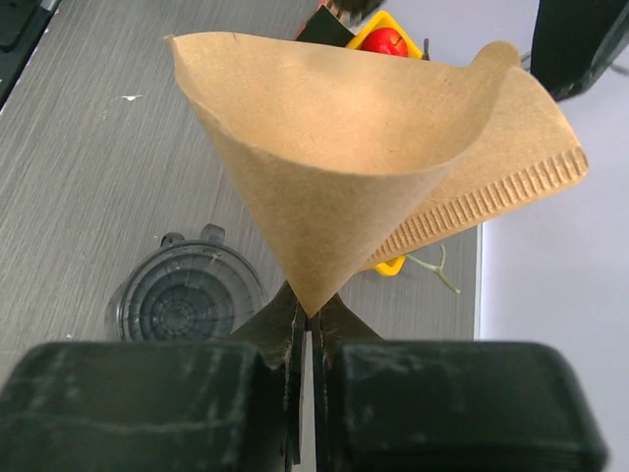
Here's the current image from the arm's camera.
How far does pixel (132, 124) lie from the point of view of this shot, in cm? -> 44 centimeters.
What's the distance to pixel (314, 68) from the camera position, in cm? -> 14 centimeters.
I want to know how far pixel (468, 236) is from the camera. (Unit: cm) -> 70 centimeters.
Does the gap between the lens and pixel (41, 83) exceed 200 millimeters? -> Yes.
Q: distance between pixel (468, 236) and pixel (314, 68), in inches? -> 25 inches.
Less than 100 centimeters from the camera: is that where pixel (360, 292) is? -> Yes.
